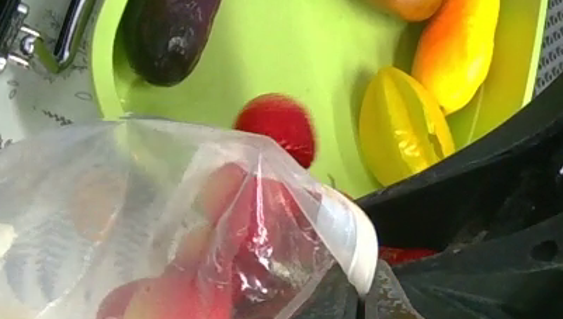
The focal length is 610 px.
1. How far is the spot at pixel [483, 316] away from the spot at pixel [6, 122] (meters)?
The distance is about 0.25 m.
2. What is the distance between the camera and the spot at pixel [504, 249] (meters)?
It's 0.18 m away.
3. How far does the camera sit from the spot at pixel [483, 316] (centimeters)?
20 cm, roughly.
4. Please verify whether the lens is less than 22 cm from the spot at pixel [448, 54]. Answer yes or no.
no
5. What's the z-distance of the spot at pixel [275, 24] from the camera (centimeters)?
The camera is 41 cm from the spot at pixel [275, 24].
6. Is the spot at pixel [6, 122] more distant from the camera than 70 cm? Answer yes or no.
no
